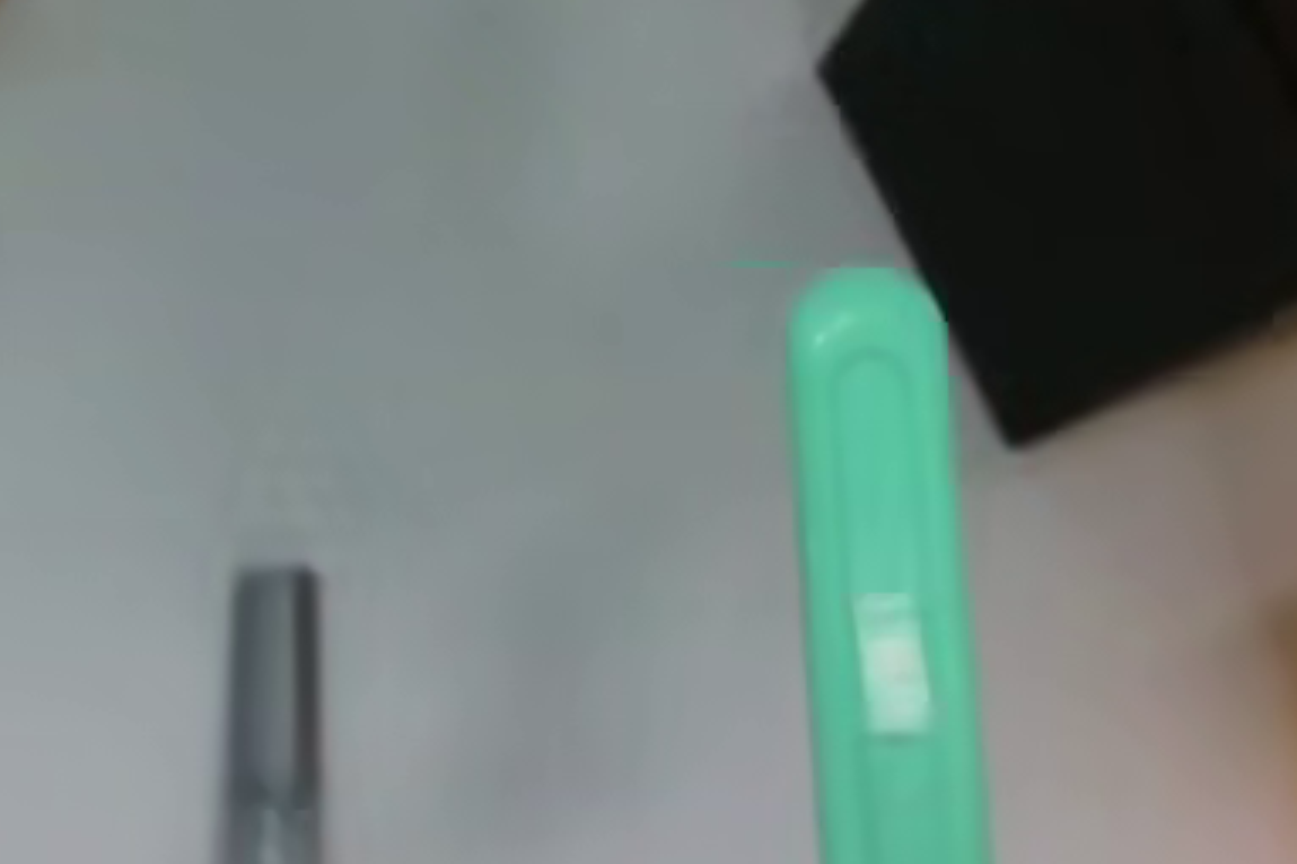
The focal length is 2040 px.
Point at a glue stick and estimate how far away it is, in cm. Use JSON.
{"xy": [269, 848], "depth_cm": 29.3}
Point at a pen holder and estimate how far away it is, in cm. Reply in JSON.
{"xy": [1220, 22], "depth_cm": 22.6}
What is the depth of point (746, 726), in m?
0.31
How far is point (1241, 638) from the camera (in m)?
0.32
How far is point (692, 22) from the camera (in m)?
0.34
